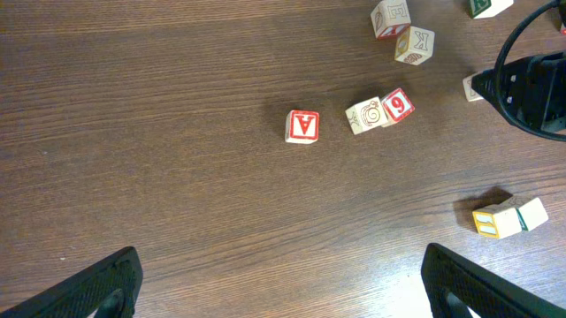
| jaw tips to the red-edged block at x=303, y=120 forward along the gripper's pointing direction | 21 centimeters. |
| the red-edged block at x=303, y=120 L/R of the fingertips | Right. |
